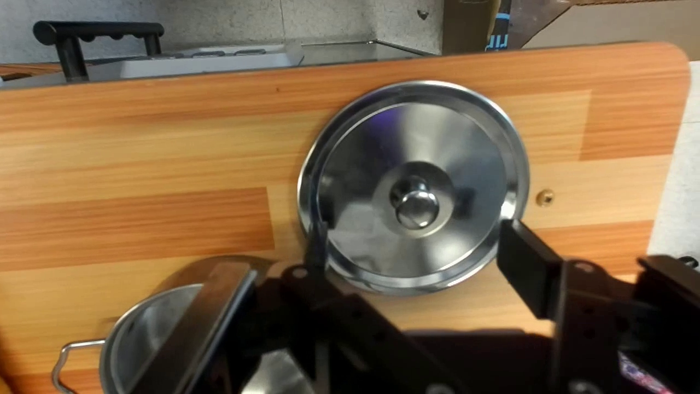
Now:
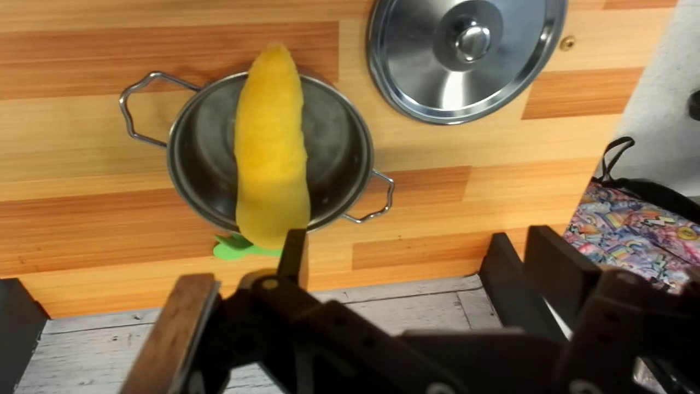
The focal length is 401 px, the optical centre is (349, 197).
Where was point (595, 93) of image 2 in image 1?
[594, 256]
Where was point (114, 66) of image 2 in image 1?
[27, 240]
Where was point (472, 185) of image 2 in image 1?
hidden
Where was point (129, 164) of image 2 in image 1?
[47, 339]
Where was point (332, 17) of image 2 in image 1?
[258, 183]
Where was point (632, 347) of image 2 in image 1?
on the gripper
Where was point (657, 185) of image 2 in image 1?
out of view
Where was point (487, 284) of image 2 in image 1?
out of view
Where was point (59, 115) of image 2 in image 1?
out of view
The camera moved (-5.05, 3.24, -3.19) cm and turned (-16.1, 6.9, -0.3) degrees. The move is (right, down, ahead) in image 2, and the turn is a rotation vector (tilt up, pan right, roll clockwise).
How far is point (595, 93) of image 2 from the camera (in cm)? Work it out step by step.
Same point in image 1: (594, 256)
Lens distortion: small
With the camera's turn undone = (594, 256) rotated by (16.1, -6.9, 0.3) degrees = (531, 143)
Disparity in x = 531 - 595 = -64 px
Pixels from centre = 531 - 349 = 182 px
Depth = (focal length · move right - pixels from centre · move ahead) / disparity = (401 · (-5.05) - 182 · (-3.19)) / (-64) = (-2025.05 - (-580.58)) / (-64) = -1444.47 / (-64) = 22.6 cm
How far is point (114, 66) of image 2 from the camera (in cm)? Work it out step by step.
Same point in image 1: (27, 240)
Lens distortion: small
With the camera's turn undone = (27, 240) rotated by (16.1, -6.9, 0.3) degrees = (-66, 123)
Disparity in x = -66 - 114 = -180 px
Pixels from centre = -66 - 349 = -415 px
Depth = (focal length · move right - pixels from centre · move ahead) / disparity = (401 · (-5.05) - (-415) · (-3.19)) / (-180) = (-2025.05 - 1323.85) / (-180) = -3348.9 / (-180) = 18.6 cm
